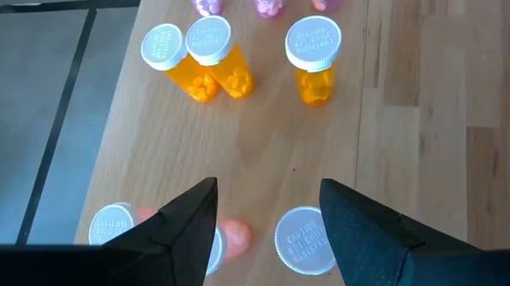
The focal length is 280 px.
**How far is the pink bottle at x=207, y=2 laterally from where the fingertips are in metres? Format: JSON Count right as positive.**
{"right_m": -0.042}

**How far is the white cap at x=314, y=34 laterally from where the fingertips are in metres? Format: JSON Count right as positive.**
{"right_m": 0.021}

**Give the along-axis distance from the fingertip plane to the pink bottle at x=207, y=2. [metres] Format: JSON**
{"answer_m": 0.142}

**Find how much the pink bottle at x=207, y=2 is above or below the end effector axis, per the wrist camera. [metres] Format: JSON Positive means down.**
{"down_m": -0.085}

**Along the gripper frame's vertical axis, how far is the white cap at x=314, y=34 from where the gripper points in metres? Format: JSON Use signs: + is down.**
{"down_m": -0.059}

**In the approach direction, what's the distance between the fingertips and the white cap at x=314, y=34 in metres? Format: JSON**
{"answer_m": 0.044}

